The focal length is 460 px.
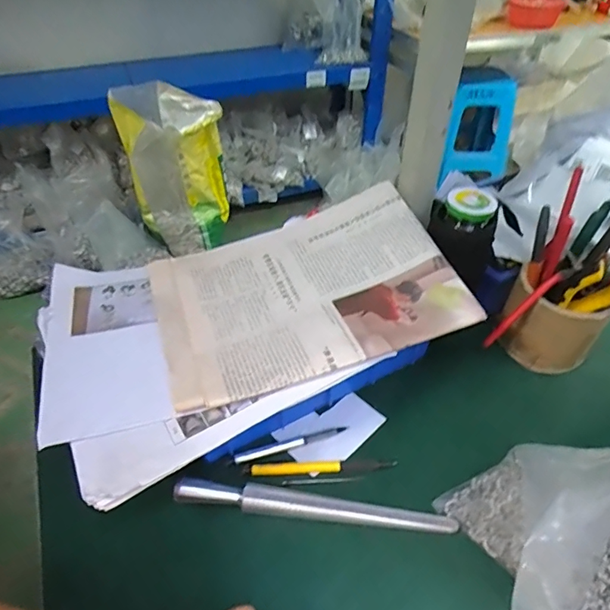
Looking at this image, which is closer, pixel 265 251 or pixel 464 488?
pixel 464 488

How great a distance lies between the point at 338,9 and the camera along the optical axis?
171.9cm

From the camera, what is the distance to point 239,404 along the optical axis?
38.0cm

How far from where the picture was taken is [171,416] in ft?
1.221

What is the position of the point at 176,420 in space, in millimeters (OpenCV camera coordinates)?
(-103, 93, 372)

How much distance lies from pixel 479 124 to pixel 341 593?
2.508 m

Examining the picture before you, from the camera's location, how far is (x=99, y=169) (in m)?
2.130

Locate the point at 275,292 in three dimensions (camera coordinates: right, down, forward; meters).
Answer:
(-0.030, -0.012, 0.468)

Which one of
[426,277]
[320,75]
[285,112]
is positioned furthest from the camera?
[285,112]

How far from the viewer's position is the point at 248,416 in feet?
1.225

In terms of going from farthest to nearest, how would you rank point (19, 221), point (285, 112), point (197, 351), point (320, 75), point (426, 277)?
point (19, 221) → point (285, 112) → point (320, 75) → point (426, 277) → point (197, 351)

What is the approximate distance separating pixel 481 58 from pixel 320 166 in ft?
3.827

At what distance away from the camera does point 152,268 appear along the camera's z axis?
51.8 centimetres

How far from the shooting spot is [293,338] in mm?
418

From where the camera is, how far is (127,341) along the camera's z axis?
0.438 m

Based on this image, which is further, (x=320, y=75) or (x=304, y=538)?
(x=320, y=75)

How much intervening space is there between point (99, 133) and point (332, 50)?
106.2cm

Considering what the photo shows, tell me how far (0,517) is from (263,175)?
154.1 cm

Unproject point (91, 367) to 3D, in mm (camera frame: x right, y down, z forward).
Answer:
(-191, 56, 413)

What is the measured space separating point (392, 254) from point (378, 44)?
1587 mm

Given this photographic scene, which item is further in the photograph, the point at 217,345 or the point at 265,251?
the point at 265,251

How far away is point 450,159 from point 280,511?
2.007 meters

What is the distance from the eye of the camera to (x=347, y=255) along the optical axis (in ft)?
1.598
